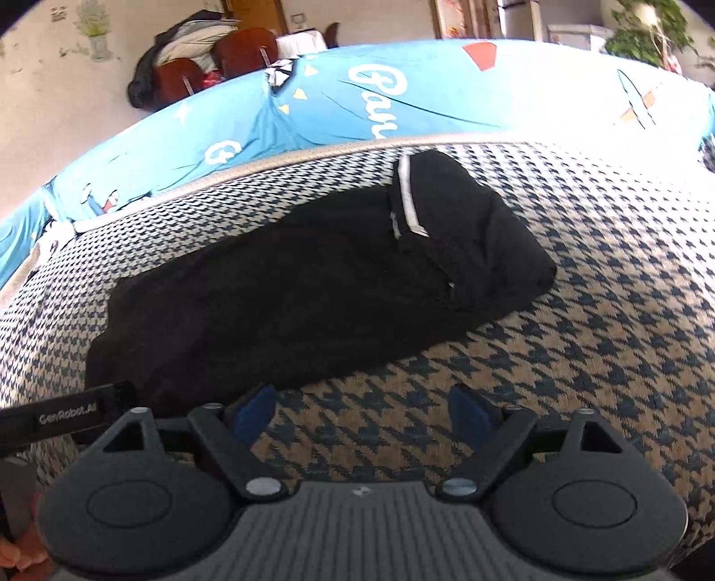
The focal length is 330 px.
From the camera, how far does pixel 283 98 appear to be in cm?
44.6

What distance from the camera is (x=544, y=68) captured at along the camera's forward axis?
365 mm

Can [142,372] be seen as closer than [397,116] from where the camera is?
Yes

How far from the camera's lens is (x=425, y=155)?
283 millimetres

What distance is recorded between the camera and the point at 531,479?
5.4 cm

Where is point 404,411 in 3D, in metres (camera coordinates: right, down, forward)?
(0.023, 0.054, 0.171)

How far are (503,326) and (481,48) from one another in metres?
0.465

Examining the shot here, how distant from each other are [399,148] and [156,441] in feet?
1.566

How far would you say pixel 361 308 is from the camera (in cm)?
22.3

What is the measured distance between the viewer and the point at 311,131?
470mm

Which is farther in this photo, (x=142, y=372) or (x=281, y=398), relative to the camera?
(x=142, y=372)

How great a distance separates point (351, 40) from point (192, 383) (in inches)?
164.80

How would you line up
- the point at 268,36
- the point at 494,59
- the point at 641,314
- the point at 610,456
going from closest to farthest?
the point at 610,456, the point at 641,314, the point at 494,59, the point at 268,36

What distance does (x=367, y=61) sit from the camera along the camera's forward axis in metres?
0.408

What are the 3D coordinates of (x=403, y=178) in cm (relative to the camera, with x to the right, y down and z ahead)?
(3.8, -11.5, 27.5)

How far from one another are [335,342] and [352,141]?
0.387m

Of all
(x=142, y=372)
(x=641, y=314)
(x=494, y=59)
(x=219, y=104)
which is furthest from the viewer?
(x=219, y=104)

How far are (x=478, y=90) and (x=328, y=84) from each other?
0.232 meters

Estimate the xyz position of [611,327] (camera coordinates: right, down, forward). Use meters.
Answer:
(0.167, 0.011, 0.174)

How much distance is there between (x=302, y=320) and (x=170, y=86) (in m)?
1.797

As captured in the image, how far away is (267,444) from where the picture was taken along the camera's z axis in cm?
17.1

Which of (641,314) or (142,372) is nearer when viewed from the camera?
(641,314)

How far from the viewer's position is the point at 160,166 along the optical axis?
52.1cm
